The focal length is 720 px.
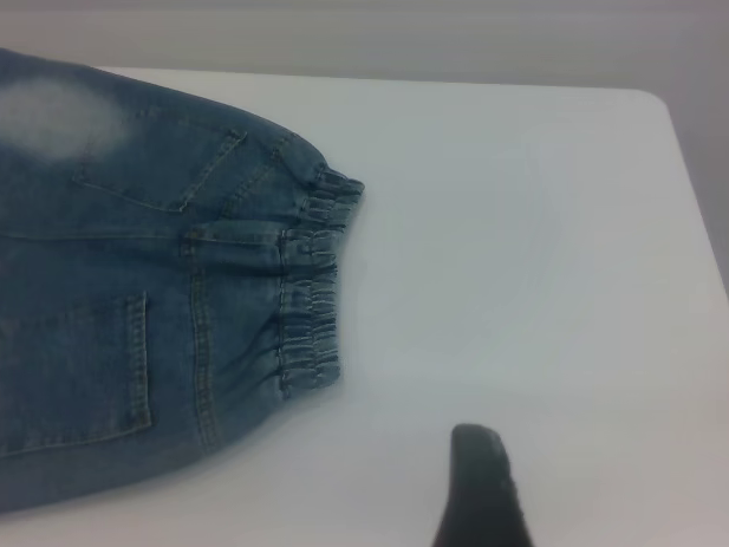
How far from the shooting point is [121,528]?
424 mm

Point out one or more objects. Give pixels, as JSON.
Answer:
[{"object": "waistband", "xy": [311, 287]}]

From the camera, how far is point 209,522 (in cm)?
42.7

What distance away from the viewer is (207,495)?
43.7 centimetres

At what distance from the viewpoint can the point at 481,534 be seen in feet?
0.295

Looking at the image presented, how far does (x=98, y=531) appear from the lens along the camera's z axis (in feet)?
1.386

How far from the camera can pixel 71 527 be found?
0.423 meters

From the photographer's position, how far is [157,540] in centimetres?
41.7
